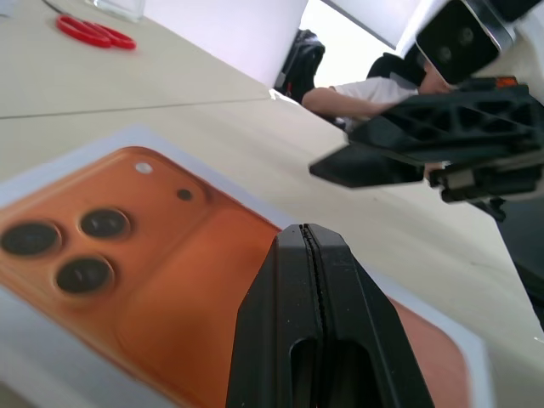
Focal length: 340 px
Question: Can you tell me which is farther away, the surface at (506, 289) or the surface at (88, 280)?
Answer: The surface at (506, 289).

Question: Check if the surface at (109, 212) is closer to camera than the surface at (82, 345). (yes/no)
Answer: No.

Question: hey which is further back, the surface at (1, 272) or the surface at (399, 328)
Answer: The surface at (1, 272).

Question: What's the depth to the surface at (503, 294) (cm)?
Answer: About 30.4cm.

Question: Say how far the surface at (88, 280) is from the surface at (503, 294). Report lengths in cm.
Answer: About 33.8cm.

